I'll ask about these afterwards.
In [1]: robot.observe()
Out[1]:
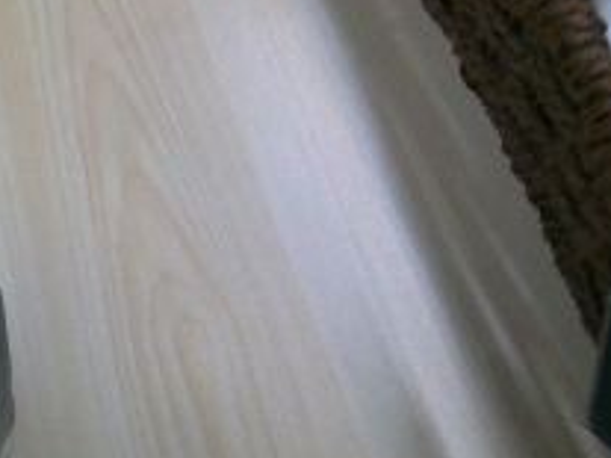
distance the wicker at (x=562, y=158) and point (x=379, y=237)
51 millimeters
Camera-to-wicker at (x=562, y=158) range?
162 millimeters
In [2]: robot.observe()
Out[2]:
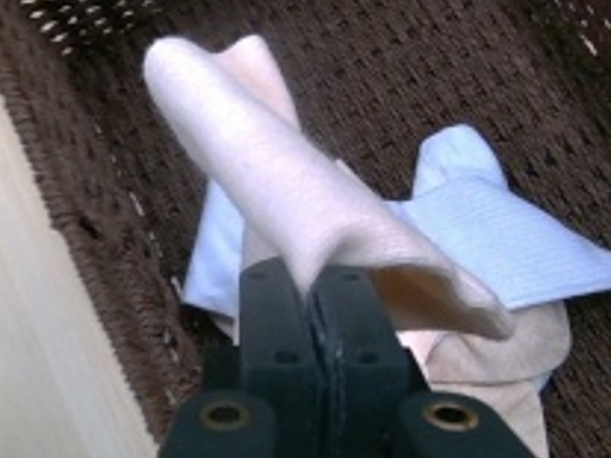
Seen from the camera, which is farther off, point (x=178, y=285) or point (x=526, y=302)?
Point (x=178, y=285)
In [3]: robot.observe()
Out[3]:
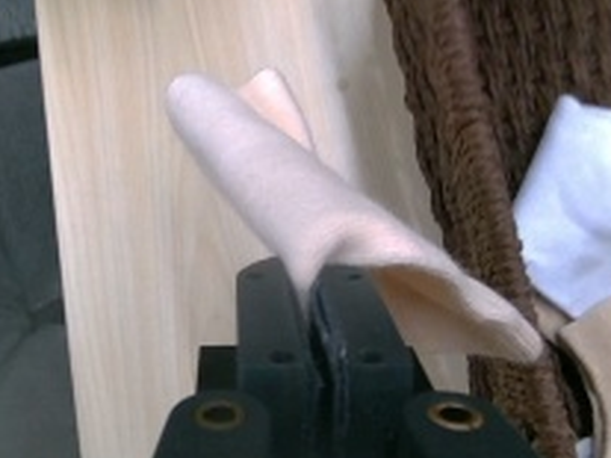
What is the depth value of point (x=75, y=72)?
331 millimeters
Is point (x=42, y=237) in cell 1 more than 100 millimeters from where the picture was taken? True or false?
True
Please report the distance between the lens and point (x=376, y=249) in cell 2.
122 millimeters
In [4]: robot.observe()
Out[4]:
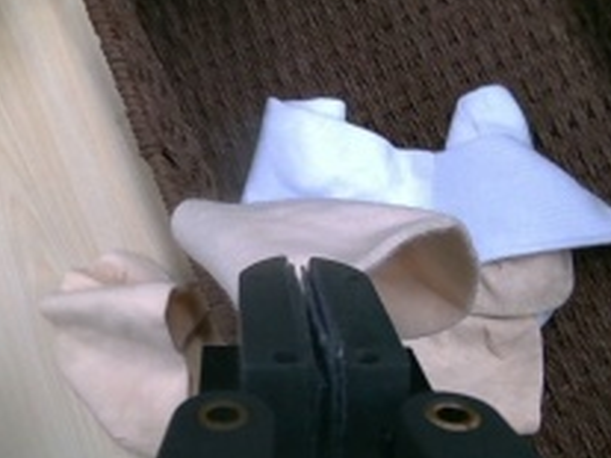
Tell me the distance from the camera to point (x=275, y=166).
355 millimeters
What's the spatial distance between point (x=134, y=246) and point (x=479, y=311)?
196 millimeters
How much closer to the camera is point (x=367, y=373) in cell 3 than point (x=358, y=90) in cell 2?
280 millimeters
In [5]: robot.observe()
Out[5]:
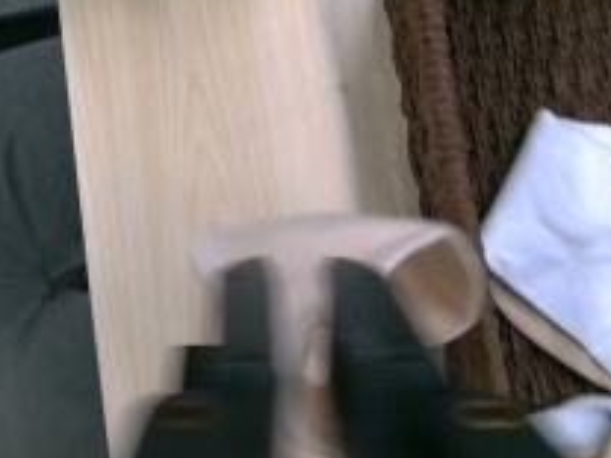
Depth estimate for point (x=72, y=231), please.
440 millimeters
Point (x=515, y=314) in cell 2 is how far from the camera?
284 millimeters
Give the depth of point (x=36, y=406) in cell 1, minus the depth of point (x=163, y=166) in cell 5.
-168 millimeters
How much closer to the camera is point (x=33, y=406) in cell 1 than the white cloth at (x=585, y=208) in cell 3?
89 millimeters
